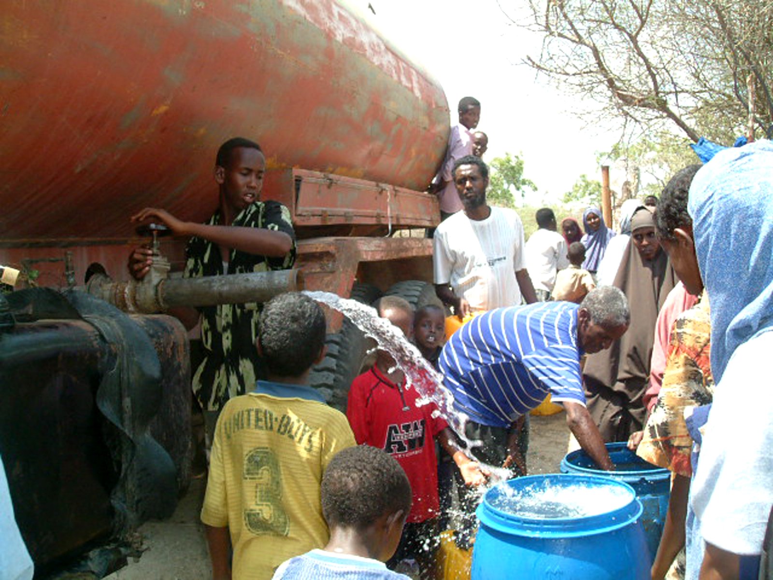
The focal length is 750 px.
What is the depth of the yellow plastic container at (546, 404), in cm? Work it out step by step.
Edges: (531, 415), (551, 395)
Actual span ≈ 22.3 cm
Span in the image = √((551 − 531)² + (415 − 395)²) = 28 px
Distance from the camera = focal length × actual span / span in the image = 750 × 22.3 / 28 = 597.3 cm
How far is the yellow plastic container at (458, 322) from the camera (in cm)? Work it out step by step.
Edges: (445, 339), (479, 312)
Actual span ≈ 25.8 cm
Span in the image = √((479 − 445)² + (339 − 312)²) = 43 px
Distance from the camera = focal length × actual span / span in the image = 750 × 25.8 / 43 = 450.0 cm
